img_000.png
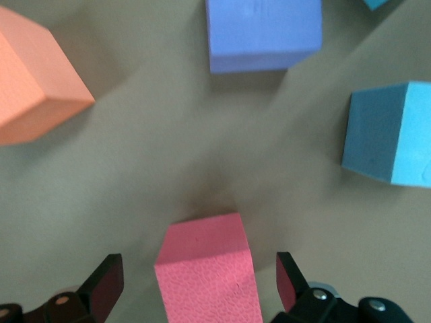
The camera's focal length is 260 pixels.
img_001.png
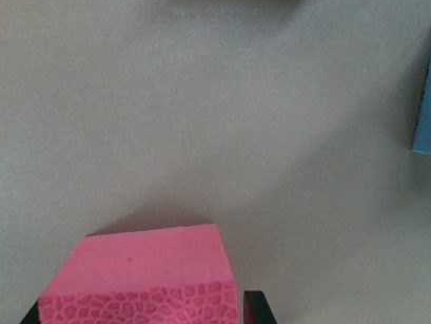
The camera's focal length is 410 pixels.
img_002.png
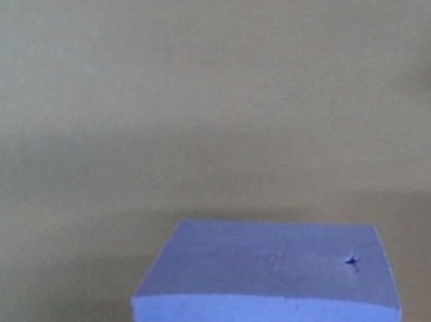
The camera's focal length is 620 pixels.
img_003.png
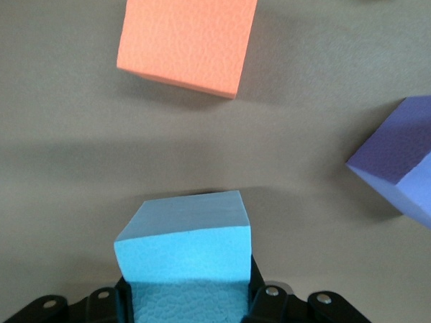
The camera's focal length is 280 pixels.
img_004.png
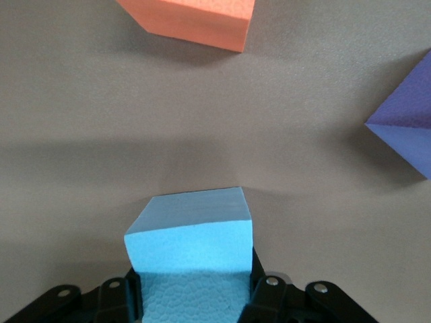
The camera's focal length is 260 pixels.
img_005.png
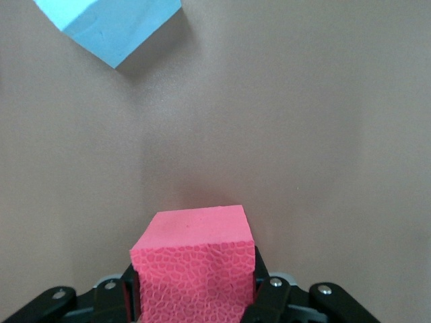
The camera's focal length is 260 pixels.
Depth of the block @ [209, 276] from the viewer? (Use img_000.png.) 0.158m
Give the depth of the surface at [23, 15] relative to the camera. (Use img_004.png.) 0.163m
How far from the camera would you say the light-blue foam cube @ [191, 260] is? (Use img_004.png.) 0.120m
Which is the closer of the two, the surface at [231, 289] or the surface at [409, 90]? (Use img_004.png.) the surface at [231, 289]
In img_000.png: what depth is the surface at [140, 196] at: 0.213m
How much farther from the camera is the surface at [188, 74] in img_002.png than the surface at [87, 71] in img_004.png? 0.112m
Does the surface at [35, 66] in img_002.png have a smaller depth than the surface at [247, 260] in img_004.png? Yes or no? no
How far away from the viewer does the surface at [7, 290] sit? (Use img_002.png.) 0.313m
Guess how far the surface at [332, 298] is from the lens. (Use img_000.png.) 0.101m
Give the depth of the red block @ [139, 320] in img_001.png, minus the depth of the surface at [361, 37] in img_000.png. -0.074m
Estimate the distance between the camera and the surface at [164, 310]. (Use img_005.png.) 0.122m
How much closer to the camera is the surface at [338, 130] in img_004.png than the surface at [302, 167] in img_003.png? 0.030m
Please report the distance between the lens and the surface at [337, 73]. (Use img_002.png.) 0.265m
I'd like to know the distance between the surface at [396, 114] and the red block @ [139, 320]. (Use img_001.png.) 0.136m
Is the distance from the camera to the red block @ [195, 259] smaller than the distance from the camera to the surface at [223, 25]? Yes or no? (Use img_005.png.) yes
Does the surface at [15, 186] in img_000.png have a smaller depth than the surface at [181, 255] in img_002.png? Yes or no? no
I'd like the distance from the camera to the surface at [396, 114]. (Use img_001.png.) 0.182m
